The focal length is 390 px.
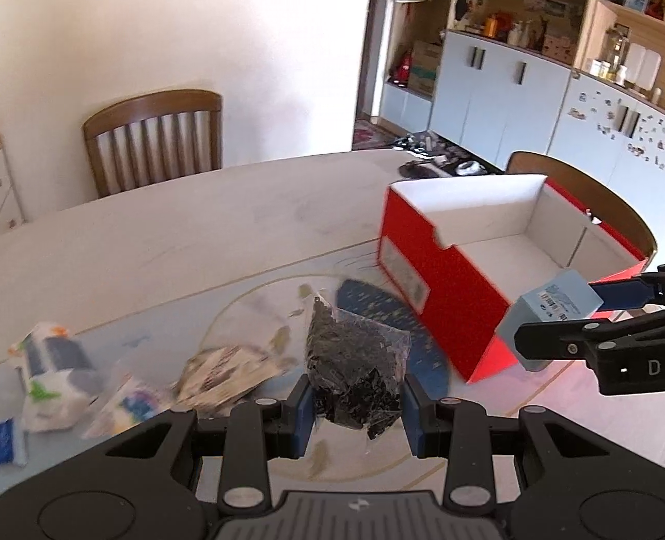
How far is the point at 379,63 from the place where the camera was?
2897mm

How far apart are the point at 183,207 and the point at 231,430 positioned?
54.5cm

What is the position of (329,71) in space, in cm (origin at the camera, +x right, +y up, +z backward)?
(-2.2, 74.0, -131.5)

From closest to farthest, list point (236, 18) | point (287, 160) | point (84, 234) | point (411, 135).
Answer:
point (84, 234), point (287, 160), point (236, 18), point (411, 135)

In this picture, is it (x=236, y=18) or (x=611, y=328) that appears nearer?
(x=611, y=328)

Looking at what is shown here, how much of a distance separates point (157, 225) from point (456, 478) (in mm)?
554

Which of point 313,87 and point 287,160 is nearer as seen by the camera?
point 287,160

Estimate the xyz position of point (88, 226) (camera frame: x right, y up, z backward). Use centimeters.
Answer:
(-38.4, 7.4, -52.1)

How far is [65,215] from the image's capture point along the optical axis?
543mm

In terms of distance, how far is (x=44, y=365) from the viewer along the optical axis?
270 mm

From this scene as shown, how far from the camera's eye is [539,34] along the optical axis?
75.51 inches

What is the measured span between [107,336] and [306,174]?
1.444 ft

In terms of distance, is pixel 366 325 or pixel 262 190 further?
pixel 262 190

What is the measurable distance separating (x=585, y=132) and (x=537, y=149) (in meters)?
0.351

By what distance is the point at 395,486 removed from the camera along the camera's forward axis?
0.272m

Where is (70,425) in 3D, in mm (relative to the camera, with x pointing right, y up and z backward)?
(-239, -134, -270)

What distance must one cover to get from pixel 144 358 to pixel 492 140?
244.4cm

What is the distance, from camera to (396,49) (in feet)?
9.207

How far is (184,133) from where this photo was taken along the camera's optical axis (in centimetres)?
115.8

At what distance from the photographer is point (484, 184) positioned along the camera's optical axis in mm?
483

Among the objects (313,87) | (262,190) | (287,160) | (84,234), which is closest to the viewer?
(84,234)

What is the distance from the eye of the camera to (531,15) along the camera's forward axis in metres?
1.935

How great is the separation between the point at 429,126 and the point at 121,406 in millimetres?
2879
